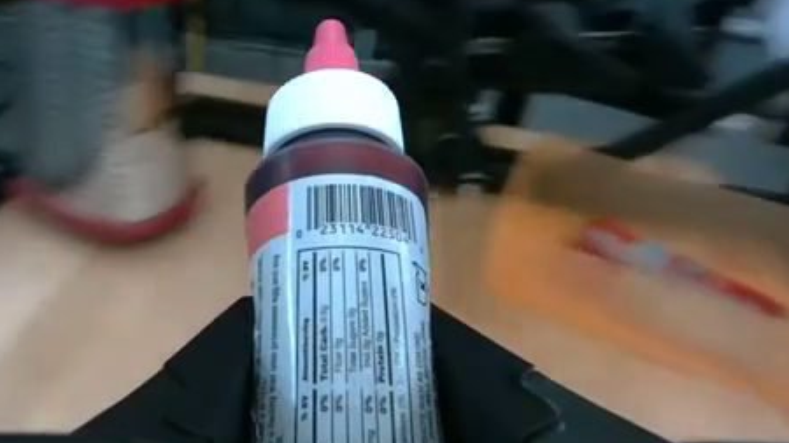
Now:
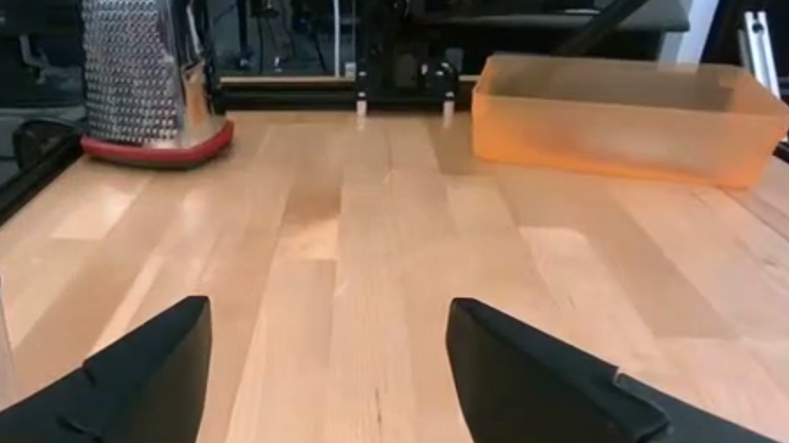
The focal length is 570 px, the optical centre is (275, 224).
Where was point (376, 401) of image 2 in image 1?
out of view
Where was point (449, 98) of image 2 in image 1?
[473, 180]
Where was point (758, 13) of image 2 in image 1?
out of view
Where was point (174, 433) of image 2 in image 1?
on the gripper
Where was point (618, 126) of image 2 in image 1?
[667, 302]
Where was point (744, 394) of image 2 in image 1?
out of view
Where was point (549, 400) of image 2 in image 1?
on the gripper
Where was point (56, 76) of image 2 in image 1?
out of view
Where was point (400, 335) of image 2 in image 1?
out of view
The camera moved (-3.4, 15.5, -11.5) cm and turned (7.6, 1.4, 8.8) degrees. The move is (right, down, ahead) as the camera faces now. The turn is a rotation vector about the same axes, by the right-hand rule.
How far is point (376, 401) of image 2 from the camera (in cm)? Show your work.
Same point in image 1: out of view, so can't triangulate
Depth ≈ 29.8 cm
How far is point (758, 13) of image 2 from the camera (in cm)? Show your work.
Same point in image 1: out of view, so can't triangulate
Depth ≈ 62.8 cm
